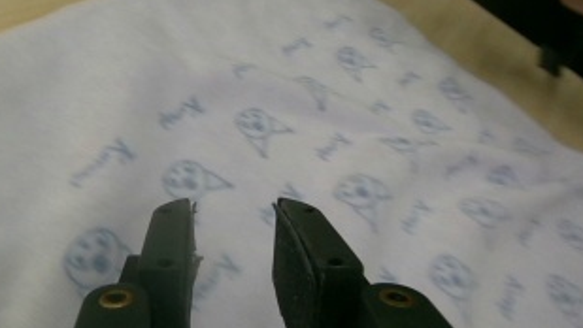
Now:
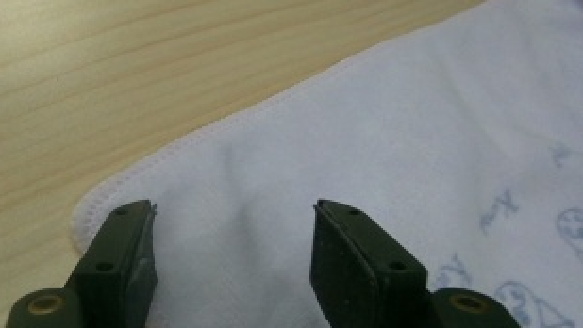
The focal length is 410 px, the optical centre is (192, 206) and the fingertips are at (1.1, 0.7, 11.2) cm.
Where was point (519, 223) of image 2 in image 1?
[204, 121]
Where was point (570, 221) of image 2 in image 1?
[248, 117]
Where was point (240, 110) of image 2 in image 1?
out of view
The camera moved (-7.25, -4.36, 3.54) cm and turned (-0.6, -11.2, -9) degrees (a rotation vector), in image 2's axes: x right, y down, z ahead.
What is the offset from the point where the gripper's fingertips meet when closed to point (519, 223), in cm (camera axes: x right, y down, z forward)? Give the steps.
Same point in image 1: (204, 121)
Lens distortion: small
Without the rotation = (204, 121) rotated by (0.6, 11.2, 9) degrees = (300, 123)
Parallax in x = 300 − 519 = -219 px
Pixels from centre = 300 − 192 = 108 px
Depth = (focal length × move right − pixels from centre × move ahead) ÷ parallax = (410 × (-7.25) − 108 × 3.54) ÷ (-219) = (-2972.5 − 382.32) ÷ (-219) = -3354.82 ÷ (-219) = 15.3 cm
Right of the camera ≈ 12.4 cm
Down from the camera ≈ 0.6 cm
Offset = (right, down, depth) − fingertips = (12.4, 0.6, 15.3) − (1.1, 0.7, 11.2) = (11.3, -0.1, 4.1) cm
Is that point where the fingertips would close? no
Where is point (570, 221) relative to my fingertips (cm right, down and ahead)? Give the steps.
Same point in image 1: (248, 117)
Lens distortion: small
Without the rotation = (248, 117) rotated by (0.6, 11.2, 9) degrees = (348, 125)
Parallax in x = 348 − 570 = -222 px
Pixels from centre = 348 − 192 = 156 px
Depth = (focal length × move right − pixels from centre × move ahead) ÷ parallax = (410 × (-7.25) − 156 × 3.54) ÷ (-222) = (-2972.5 − 552.24) ÷ (-222) = -3524.74 ÷ (-222) = 15.9 cm
Right of the camera = (x − centre x) × depth ÷ focal length = (570 − 192) × 15.9 ÷ 410 = 14.7 cm
Down from the camera = (y − centre y) × depth ÷ focal length = (221 − 206) × 15.9 ÷ 410 = 0.6 cm
Offset = (right, down, depth) − fingertips = (14.7, 0.6, 15.9) − (1.1, 0.7, 11.2) = (13.6, -0.1, 4.7) cm
Is that point where the fingertips would close? no
